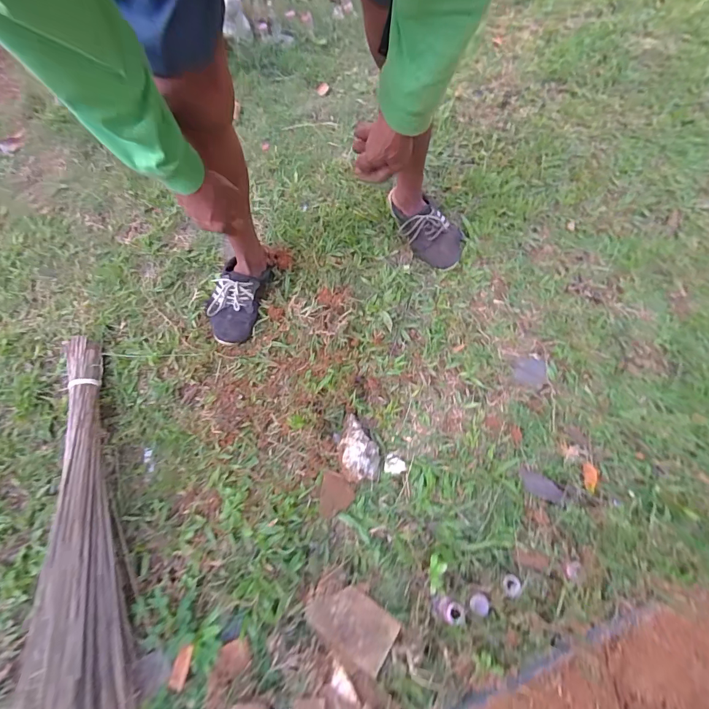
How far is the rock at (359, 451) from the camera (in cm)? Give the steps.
Edge pixels: (353, 413), (361, 481)
Physical size ≈ 13.5 cm
Apparent size = √((361 − 353)² + (481 − 413)²) = 68 px
Focal length ≈ 370 px
Distance = focal length × physical size ÷ apparent size = 370 × 13.5 ÷ 68 = 73.5 cm
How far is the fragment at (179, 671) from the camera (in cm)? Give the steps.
Edge pixels: (189, 644), (176, 692)
Physical size ≈ 7.5 cm
Apparent size = √((189 − 176)² + (692 − 644)²) = 50 px
Distance = focal length × physical size ÷ apparent size = 370 × 7.5 ÷ 50 = 55.5 cm
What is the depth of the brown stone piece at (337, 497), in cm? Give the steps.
Edge pixels: (330, 471), (330, 518)
Physical size ≈ 9.0 cm
Apparent size = 518 − 471 = 47 px
Distance = focal length × physical size ÷ apparent size = 370 × 9.0 ÷ 47 = 70.9 cm
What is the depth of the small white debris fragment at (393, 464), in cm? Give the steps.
Edge pixels: (383, 466), (406, 466)
Physical size ≈ 4.6 cm
Apparent size = 406 − 383 = 23 px
Distance = focal length × physical size ÷ apparent size = 370 × 4.6 ÷ 23 = 74.0 cm
